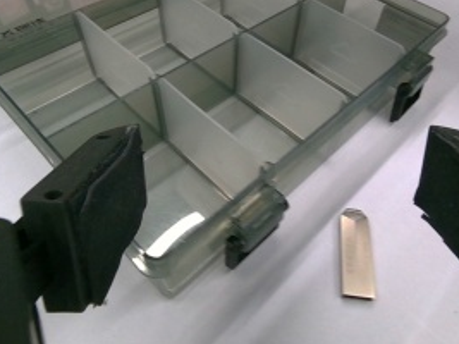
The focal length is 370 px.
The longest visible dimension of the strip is 37 mm.
